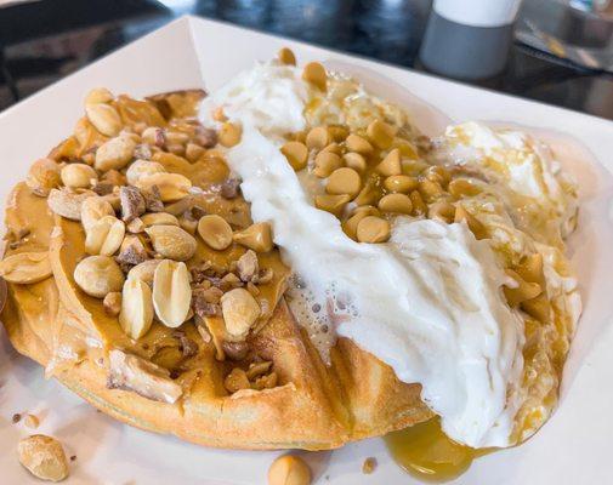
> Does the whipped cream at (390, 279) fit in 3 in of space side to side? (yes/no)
Yes.
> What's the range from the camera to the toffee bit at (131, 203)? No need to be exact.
8 in.
